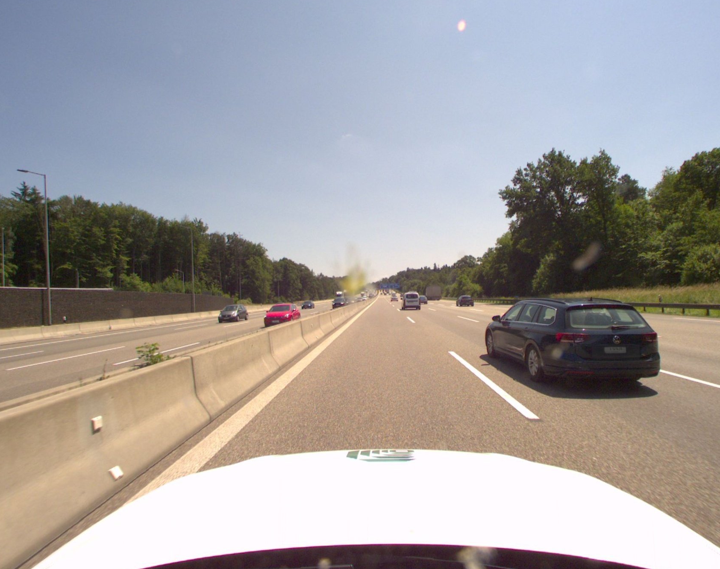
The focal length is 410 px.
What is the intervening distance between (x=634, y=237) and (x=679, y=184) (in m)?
21.0

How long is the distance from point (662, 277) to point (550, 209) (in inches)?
714

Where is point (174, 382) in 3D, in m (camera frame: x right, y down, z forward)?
(-2.05, 1.08, 4.67)

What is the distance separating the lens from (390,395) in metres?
6.16

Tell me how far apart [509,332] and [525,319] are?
57 cm

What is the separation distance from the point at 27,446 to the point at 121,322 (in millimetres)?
39612

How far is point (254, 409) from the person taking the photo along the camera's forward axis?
559cm

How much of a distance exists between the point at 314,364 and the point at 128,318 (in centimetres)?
4276

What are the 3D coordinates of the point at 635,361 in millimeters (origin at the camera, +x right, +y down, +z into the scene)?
(3334, 920, 4872)

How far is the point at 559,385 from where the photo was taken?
6017 millimetres

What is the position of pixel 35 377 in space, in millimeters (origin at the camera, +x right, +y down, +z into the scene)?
(-8556, 2447, 11245)

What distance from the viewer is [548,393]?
6089 millimetres

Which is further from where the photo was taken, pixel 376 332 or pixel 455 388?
pixel 376 332

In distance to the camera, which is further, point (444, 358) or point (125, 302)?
point (125, 302)

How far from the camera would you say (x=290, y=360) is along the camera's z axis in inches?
379

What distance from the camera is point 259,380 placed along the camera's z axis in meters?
7.19

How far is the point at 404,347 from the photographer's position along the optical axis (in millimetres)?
11932

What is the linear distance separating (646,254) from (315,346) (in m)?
53.1

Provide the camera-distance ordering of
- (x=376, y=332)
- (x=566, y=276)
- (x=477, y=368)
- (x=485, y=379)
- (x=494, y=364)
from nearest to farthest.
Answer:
(x=485, y=379)
(x=477, y=368)
(x=494, y=364)
(x=376, y=332)
(x=566, y=276)

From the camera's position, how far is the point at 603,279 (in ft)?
192

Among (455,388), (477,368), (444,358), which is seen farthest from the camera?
(444,358)

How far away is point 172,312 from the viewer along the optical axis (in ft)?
177

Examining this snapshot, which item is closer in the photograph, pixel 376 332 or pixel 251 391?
pixel 251 391
